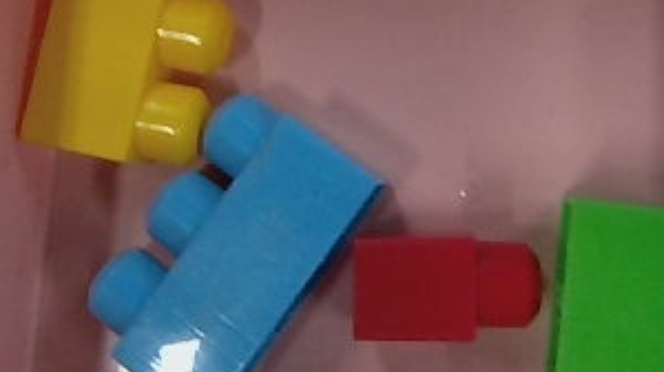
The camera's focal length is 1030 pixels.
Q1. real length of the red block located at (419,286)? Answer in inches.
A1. 2.3

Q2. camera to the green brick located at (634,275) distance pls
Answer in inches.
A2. 12.2

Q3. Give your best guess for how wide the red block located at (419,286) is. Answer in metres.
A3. 0.031

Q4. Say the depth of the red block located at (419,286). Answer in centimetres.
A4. 31.6

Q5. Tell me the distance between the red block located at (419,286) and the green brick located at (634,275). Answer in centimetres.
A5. 6.5

